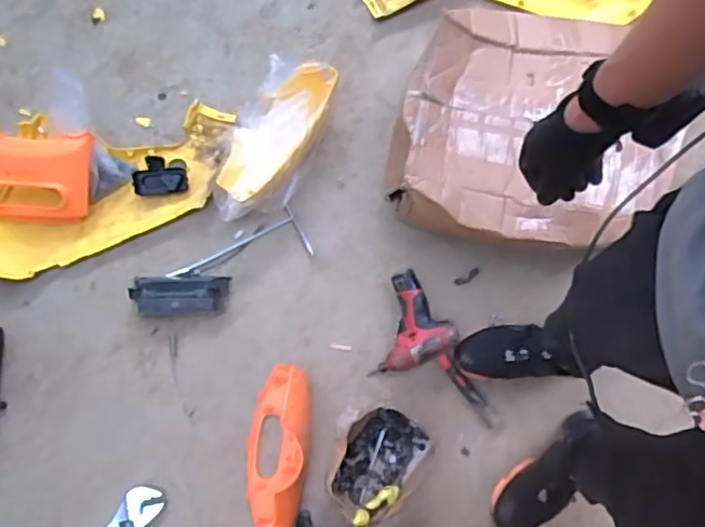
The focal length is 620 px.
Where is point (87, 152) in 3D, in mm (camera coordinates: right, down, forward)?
(-527, -220, 1228)

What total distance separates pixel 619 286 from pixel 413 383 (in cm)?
75.4

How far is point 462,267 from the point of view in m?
1.25

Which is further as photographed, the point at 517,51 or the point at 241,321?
the point at 241,321

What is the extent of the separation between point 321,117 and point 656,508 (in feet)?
2.83

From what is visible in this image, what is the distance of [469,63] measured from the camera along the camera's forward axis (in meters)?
1.10

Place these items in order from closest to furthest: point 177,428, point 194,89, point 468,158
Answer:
point 468,158 → point 177,428 → point 194,89

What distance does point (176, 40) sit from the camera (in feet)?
4.53

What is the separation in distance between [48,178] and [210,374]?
1.640 ft

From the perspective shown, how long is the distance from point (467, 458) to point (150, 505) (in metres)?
0.60

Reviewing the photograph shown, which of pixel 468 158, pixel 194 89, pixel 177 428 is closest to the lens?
pixel 468 158

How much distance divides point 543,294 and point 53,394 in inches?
38.88

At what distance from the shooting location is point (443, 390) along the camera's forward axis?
120.0 cm

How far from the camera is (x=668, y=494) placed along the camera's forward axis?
73.8cm

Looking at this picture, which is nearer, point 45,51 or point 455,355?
point 455,355

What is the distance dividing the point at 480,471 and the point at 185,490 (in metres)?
0.56

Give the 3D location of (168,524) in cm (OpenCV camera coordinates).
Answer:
(-34.4, 48.7, 115.4)

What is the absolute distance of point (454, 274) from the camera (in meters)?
1.25

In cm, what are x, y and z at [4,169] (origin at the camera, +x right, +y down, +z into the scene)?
(-68.0, -18.5, 121.1)

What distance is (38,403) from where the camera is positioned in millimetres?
1210

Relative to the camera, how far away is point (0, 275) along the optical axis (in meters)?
1.25

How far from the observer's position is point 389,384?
1207 mm

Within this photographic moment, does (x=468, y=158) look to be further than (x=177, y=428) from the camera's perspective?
No
